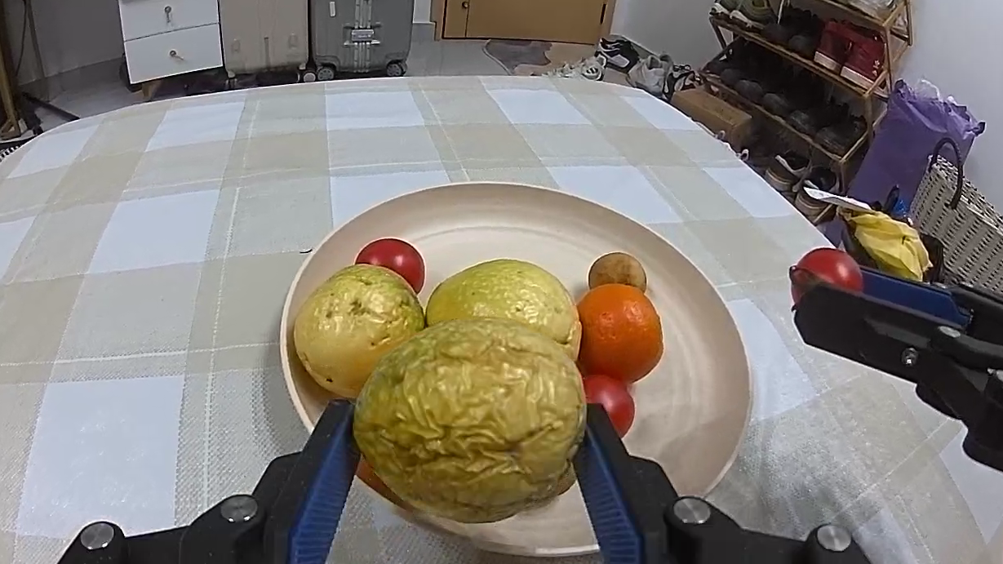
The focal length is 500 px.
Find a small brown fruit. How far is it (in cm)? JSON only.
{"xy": [618, 270], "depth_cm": 24.8}
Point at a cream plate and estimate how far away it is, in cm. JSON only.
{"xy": [707, 342], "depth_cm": 24.2}
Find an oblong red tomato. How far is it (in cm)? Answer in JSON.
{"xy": [827, 268], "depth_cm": 13.2}
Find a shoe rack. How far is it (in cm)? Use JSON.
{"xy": [814, 15], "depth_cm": 126.0}
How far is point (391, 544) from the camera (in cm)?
17.4
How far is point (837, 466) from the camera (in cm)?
20.4
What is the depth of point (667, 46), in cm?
227.1
